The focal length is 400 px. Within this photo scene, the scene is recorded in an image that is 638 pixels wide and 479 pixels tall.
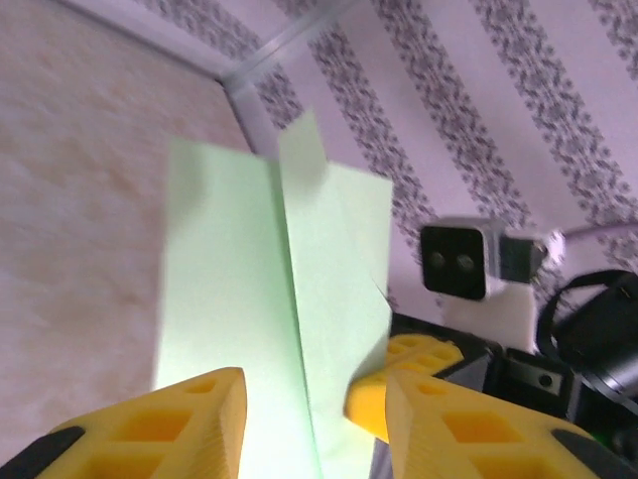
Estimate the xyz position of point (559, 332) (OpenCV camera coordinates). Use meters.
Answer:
(0.150, 0.058, 0.246)

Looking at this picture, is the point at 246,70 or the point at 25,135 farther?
the point at 246,70

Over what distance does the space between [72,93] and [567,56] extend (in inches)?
26.60

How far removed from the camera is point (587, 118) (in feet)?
1.963

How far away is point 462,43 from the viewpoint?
658mm

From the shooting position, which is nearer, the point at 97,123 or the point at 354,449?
the point at 354,449

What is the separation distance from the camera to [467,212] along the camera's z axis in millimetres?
677

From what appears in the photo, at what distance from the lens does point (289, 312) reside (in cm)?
14.4

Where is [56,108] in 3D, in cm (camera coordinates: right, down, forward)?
(-26.0, -13.0, 38.6)

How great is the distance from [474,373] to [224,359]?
11.3 cm

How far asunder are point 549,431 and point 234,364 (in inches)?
3.72

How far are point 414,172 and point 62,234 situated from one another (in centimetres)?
55.0

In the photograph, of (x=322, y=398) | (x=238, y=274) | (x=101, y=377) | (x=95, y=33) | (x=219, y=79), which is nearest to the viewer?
(x=238, y=274)

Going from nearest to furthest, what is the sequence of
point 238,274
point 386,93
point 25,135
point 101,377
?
point 238,274 → point 101,377 → point 25,135 → point 386,93

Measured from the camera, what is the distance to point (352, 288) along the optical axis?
157mm

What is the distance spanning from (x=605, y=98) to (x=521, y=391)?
0.580 meters

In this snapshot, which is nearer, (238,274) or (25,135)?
(238,274)

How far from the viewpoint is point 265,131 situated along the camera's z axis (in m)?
0.805

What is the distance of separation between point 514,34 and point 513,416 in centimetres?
71.6

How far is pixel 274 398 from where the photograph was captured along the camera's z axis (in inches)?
5.62

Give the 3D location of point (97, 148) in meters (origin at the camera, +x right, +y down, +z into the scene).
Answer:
(-0.232, -0.095, 0.409)

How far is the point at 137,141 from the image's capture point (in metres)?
0.470

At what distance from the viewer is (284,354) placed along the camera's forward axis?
0.144m
